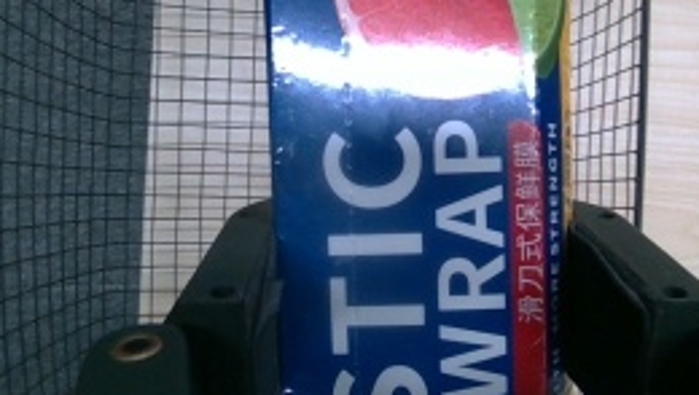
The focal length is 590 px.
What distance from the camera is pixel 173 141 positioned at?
0.357 metres

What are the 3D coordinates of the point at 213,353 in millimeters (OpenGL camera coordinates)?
(-16, -19, -71)

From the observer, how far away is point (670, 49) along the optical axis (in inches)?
14.87

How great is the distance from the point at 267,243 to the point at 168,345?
23 millimetres

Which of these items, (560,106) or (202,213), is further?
(202,213)

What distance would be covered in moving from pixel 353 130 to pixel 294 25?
0.017 meters

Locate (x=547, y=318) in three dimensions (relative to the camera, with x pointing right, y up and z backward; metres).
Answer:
(0.028, -0.017, -0.082)

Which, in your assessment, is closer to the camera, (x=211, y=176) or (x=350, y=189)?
(x=350, y=189)

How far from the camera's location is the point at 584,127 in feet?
1.221

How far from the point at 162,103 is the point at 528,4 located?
308mm

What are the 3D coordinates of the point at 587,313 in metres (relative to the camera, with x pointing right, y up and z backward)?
(0.034, -0.017, -0.082)

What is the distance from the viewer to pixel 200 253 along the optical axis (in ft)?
1.175

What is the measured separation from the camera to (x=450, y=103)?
82mm

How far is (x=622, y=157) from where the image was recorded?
37.5 cm

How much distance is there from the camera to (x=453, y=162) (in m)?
0.082

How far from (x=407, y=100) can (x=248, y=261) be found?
0.031m

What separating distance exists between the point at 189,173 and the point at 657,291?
32.0cm

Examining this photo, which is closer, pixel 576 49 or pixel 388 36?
pixel 388 36

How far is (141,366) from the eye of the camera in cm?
6.3

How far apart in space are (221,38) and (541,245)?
31.2 centimetres

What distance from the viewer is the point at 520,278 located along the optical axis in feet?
0.269
